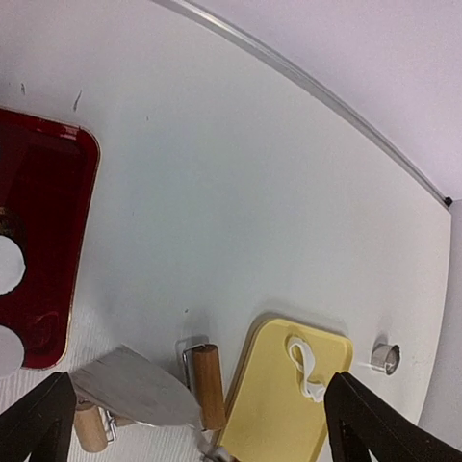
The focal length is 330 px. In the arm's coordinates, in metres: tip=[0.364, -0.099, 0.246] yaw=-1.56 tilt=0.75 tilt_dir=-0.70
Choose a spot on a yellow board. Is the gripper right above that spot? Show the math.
Yellow board: at (270, 423)
Spot straight below the gripper: (76, 298)
Offset right in the picture ≈ 0.252 m
Offset up in the picture ≈ -0.203 m
Picture right, in the arm's axes = (cos(yaw), sin(yaw)) = (cos(-1.56), sin(-1.56)) = (0.011, -1.000)
Picture up, in the arm's axes = (-sin(yaw), cos(yaw)) = (1.000, 0.011)
Move = offset right * picture right + offset up * picture up = 0.252 * (0.011, -1.000) + (-0.203) * (1.000, 0.011) = (-0.200, -0.254) m
New position = tip + move = (0.364, -0.099) + (-0.200, -0.254) = (0.164, -0.353) m
Distance to move = sqrt((-0.200)^2 + (-0.254)^2) = 0.323 m
Lined up (within 0.02 m)? 0.323 >= 0.02, so no
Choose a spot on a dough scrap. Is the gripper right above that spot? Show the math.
Dough scrap: at (303, 364)
Spot straight below the gripper: (76, 298)
Offset right in the picture ≈ 0.298 m
Offset up in the picture ≈ -0.114 m
Picture right, in the arm's axes = (cos(yaw), sin(yaw)) = (cos(-1.56), sin(-1.56)) = (0.011, -1.000)
Picture up, in the arm's axes = (-sin(yaw), cos(yaw)) = (1.000, 0.011)
Move = offset right * picture right + offset up * picture up = 0.298 * (0.011, -1.000) + (-0.114) * (1.000, 0.011) = (-0.111, -0.299) m
New position = tip + move = (0.364, -0.099) + (-0.111, -0.299) = (0.253, -0.398) m
Distance to move = sqrt((-0.111)^2 + (-0.299)^2) = 0.319 m
Lined up (within 0.02 m)? 0.319 >= 0.02, so no
